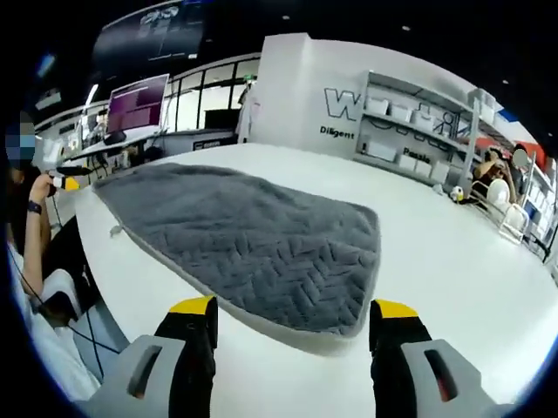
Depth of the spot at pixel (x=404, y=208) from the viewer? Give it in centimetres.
45.1 cm.
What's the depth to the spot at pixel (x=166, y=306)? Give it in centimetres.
13.2 cm.
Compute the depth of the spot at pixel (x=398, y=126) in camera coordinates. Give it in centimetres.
212.4 cm.
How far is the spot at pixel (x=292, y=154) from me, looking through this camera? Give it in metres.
0.939 m.
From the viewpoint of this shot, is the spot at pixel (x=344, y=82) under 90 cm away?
No.
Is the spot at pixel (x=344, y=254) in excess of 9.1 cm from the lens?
Yes.
